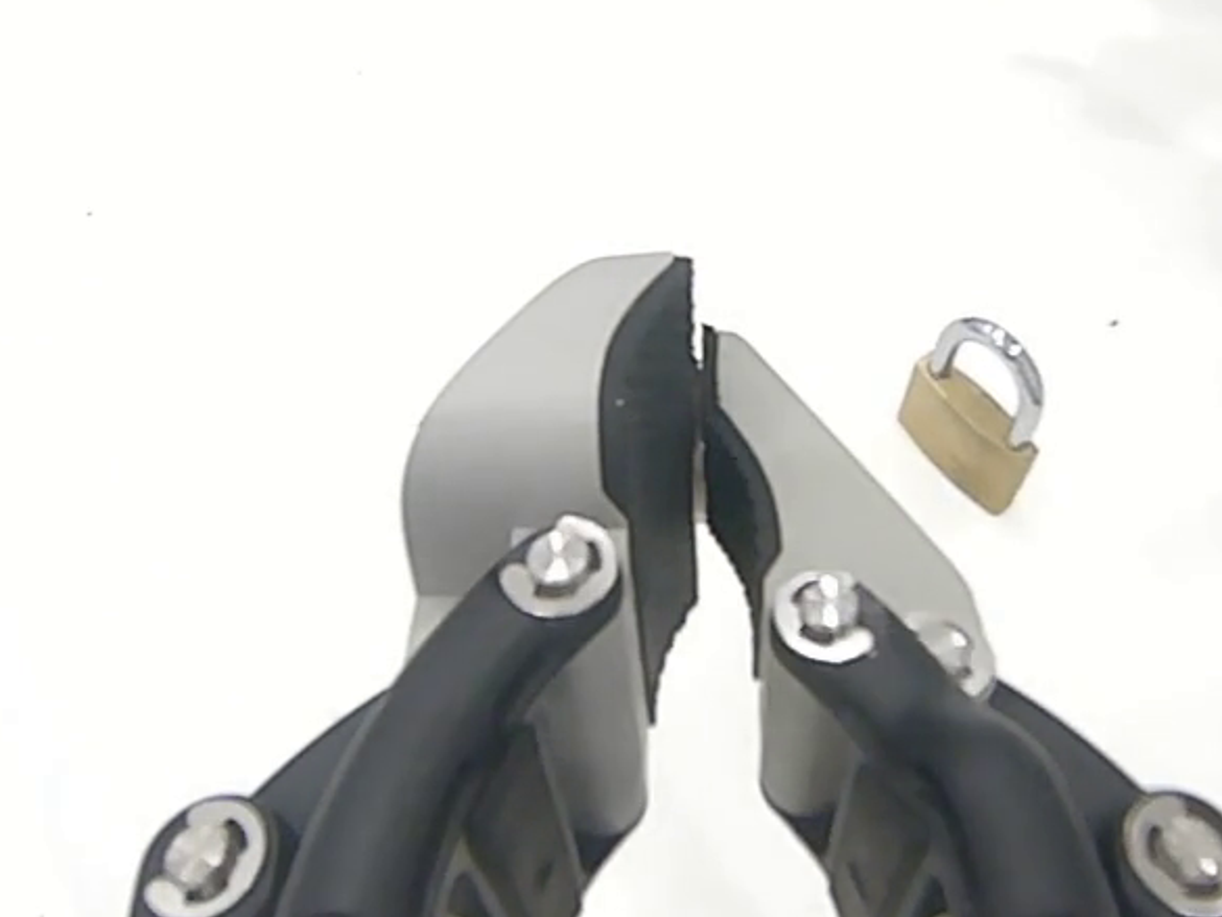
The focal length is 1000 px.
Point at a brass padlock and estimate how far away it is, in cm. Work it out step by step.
Position in the image: (972, 427)
Endpoints: (920, 360), (1036, 452)
Apparent span = sqrt((1036 - 920)^2 + (452 - 360)^2) = 148 px
Physical span ≈ 4.2 cm
Distance = focal length * physical span / apparent span = 1000 * 4.2 / 148 = 28.4 cm
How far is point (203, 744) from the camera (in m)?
0.260
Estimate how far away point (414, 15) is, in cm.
44.1
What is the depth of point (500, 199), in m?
0.379
